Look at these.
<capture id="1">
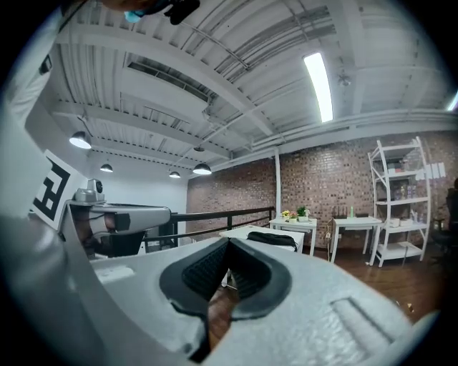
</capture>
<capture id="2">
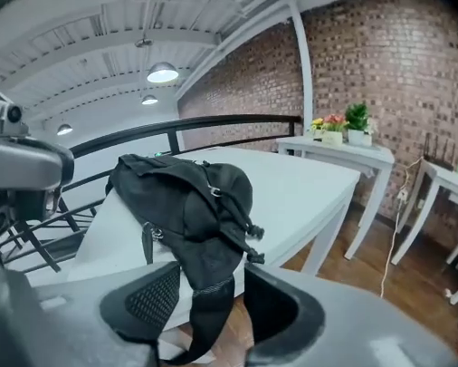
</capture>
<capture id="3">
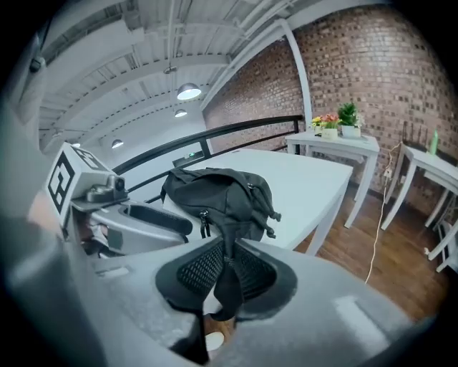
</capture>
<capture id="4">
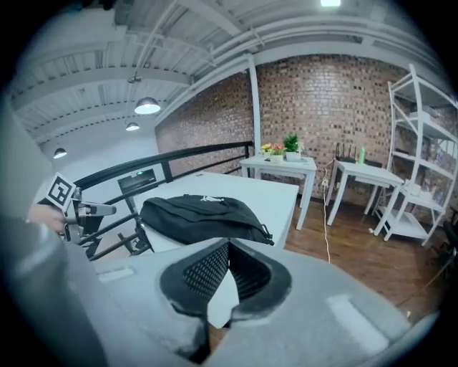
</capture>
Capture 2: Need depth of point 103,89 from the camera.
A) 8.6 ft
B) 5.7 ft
A
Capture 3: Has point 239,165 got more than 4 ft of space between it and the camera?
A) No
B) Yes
A
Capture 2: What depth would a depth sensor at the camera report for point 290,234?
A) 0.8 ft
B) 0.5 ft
B
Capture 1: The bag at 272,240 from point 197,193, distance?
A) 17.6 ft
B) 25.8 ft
A
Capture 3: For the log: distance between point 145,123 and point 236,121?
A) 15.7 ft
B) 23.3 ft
A
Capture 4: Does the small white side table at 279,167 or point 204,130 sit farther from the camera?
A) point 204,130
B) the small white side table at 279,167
A
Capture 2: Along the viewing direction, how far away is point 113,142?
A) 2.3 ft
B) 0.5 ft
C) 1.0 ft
A
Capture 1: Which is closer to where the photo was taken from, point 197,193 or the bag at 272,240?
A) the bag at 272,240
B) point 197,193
A
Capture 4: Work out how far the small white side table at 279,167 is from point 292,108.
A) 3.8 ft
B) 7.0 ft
A
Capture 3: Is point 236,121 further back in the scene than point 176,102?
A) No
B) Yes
A
